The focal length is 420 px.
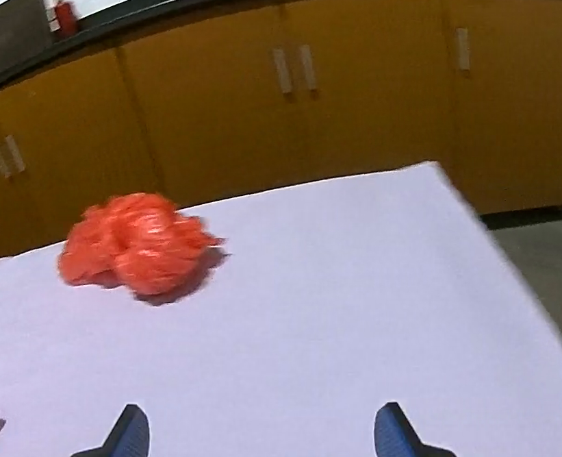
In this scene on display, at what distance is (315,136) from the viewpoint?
0.979m

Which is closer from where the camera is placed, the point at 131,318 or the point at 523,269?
the point at 131,318

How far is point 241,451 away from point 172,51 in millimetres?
884

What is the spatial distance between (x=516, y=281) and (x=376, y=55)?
78.9cm

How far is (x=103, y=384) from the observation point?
23.4 centimetres

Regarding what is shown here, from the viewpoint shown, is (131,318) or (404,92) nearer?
(131,318)

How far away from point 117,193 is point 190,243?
2.653ft

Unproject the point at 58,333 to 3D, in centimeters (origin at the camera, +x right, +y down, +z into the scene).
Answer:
(-17.5, 7.6, 29.0)

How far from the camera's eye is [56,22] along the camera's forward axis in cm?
123.4

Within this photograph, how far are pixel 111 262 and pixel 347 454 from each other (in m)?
0.225

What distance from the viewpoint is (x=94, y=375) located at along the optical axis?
0.243m

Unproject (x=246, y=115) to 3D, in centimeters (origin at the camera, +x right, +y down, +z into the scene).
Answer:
(-7.8, -26.3, 94.8)

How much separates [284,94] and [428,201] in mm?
671

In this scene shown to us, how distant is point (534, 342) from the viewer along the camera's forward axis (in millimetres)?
188

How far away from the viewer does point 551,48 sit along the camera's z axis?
84.7 cm

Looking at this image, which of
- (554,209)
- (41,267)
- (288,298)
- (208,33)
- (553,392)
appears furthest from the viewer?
(554,209)

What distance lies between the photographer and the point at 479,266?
25.1 centimetres

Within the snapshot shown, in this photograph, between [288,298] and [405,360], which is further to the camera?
[288,298]

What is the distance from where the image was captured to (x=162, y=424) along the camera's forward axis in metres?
0.200

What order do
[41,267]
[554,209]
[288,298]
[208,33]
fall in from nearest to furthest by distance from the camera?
[288,298] < [41,267] < [208,33] < [554,209]

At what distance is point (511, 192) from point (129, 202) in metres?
1.069

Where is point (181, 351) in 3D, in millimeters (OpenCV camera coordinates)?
(-62, 75, 248)

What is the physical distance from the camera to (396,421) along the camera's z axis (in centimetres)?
9.6
